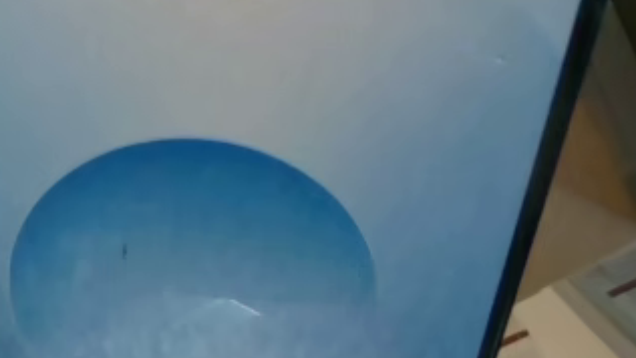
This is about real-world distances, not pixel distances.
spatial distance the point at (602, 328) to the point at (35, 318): 333 centimeters
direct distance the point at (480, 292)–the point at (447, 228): 1 centimeter
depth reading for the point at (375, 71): 7 centimeters
